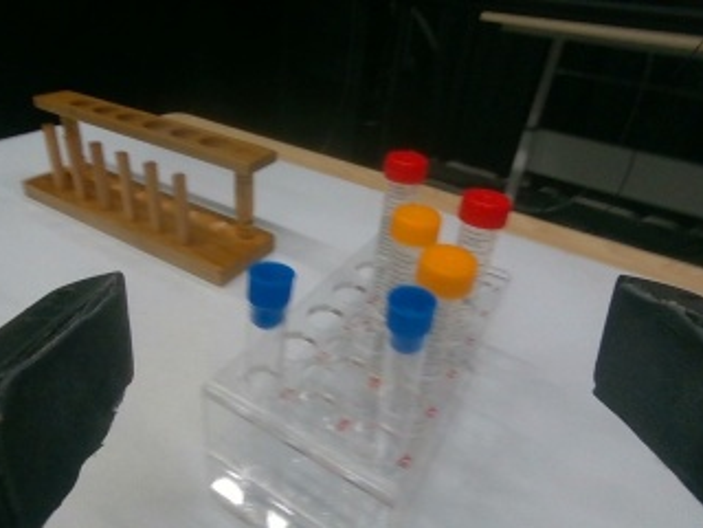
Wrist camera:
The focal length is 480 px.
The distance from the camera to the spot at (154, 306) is 31.5 cm.
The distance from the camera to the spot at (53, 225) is 38.5 cm.
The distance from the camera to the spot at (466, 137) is 220.4 cm.
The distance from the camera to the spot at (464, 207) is 20.8 cm.
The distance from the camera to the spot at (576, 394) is 29.5 cm.
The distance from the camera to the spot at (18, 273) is 32.5 cm.
